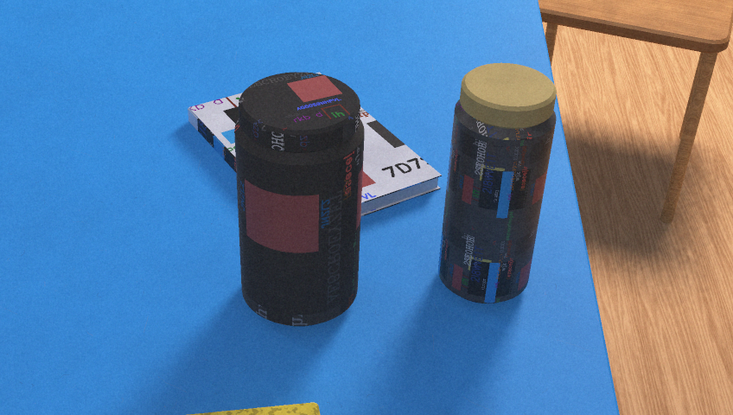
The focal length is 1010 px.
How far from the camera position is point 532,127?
0.593 meters

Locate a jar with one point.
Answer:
[299,196]

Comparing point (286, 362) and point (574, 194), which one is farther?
point (574, 194)

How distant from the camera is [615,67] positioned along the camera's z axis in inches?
114.44

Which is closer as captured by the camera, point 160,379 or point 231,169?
point 160,379

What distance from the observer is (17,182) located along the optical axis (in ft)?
2.500

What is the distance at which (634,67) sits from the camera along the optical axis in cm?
291.1

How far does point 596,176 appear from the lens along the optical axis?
244.9 centimetres

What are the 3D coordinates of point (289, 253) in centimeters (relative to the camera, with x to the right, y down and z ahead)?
(-4.6, 2.8, 60.5)

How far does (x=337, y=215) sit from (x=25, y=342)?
21.1 centimetres

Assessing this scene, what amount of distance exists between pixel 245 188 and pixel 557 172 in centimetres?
30.4

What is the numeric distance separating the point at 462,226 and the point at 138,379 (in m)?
0.218

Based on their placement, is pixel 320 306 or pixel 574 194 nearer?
pixel 320 306

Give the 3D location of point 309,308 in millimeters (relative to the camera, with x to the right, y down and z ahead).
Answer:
(-35, 63, 631)

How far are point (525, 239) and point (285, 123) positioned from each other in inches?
7.02

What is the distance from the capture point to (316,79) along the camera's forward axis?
0.605m

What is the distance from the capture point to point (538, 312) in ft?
2.187

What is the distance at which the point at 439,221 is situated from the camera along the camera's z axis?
74.3 cm
